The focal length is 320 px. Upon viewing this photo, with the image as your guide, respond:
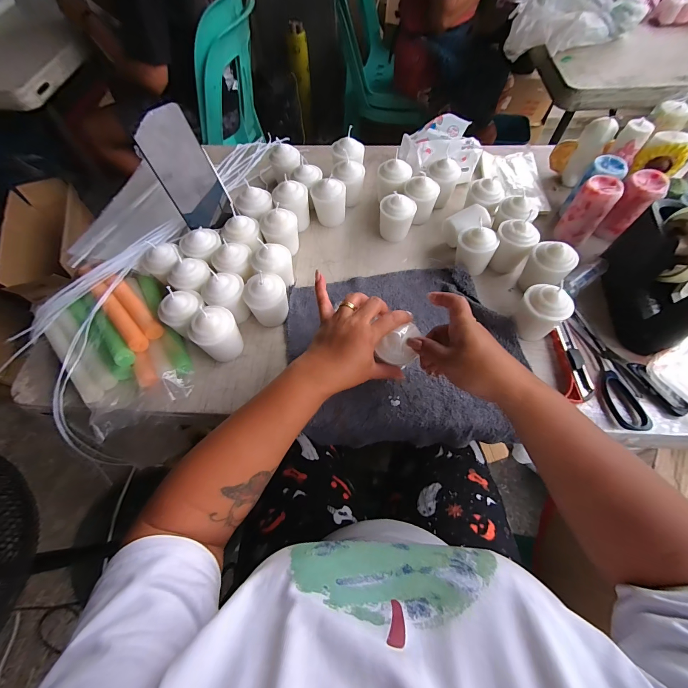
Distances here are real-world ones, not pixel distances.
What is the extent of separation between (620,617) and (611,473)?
0.334ft

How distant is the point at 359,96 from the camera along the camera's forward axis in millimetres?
1321

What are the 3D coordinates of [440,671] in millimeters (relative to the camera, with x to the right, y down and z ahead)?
(56, 190, 184)

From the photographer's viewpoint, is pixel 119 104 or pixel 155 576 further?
pixel 119 104

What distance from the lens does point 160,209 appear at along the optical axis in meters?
0.547

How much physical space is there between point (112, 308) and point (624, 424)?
0.673 metres

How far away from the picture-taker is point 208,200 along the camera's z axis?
1.616ft

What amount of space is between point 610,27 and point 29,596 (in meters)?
1.782

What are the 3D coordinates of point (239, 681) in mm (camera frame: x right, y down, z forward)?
(-60, 193, 181)

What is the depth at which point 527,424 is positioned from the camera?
282mm

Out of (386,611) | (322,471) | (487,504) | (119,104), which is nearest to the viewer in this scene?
(386,611)

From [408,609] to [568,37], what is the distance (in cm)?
125.6

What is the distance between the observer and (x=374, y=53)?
143.3 cm

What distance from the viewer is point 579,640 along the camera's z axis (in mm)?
201

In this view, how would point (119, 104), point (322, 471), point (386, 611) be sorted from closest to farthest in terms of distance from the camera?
point (386, 611) → point (322, 471) → point (119, 104)

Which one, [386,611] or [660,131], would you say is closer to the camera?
[386,611]

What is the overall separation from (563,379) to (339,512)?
1.214 feet

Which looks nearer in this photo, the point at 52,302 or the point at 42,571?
the point at 52,302

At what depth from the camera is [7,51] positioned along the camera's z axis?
1.017m

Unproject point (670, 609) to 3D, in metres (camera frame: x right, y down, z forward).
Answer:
(0.217, 0.176, 0.211)

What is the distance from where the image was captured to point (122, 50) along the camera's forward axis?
0.888 m

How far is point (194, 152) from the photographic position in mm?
452

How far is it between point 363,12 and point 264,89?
1.736 feet
